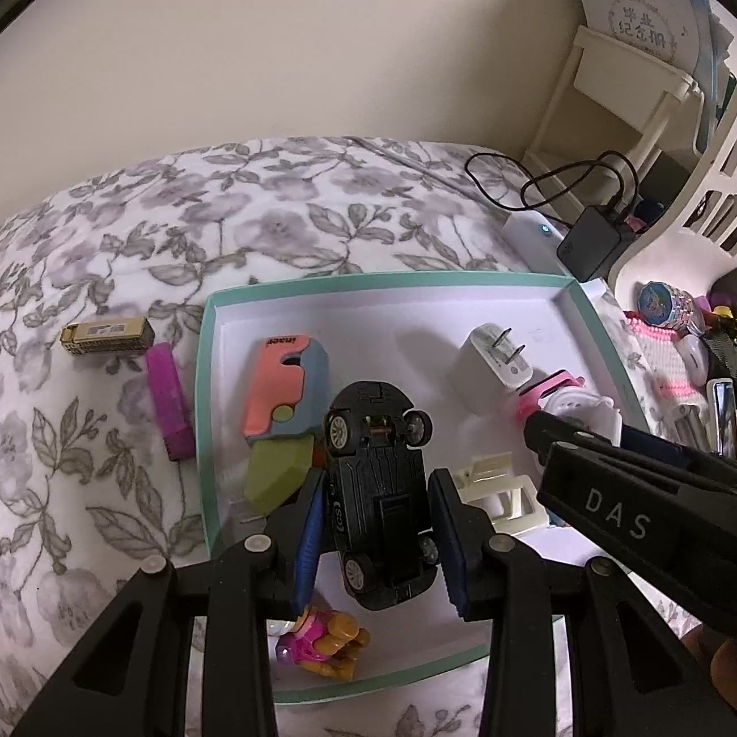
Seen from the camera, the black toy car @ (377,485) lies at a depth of 10.3 cm.
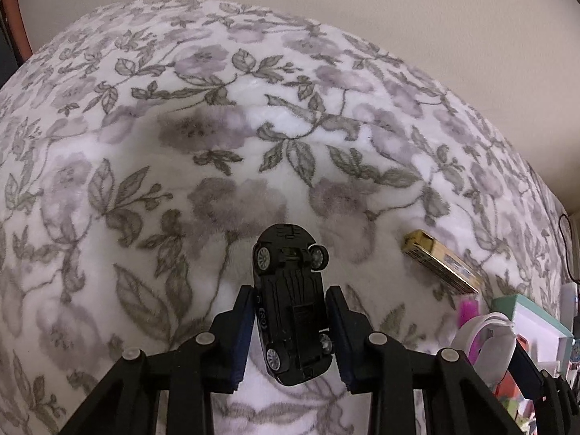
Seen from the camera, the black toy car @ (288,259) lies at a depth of 10.8 cm.
